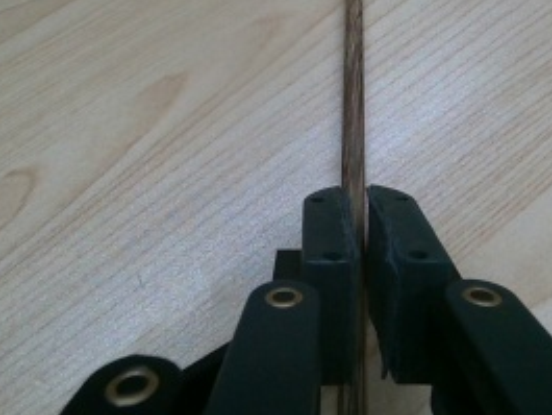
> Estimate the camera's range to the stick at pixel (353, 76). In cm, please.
13.2 centimeters
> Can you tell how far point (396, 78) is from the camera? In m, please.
0.130 meters
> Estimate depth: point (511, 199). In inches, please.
4.4 inches
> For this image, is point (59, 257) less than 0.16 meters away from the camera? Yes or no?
yes
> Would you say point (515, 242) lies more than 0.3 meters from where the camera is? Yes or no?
no
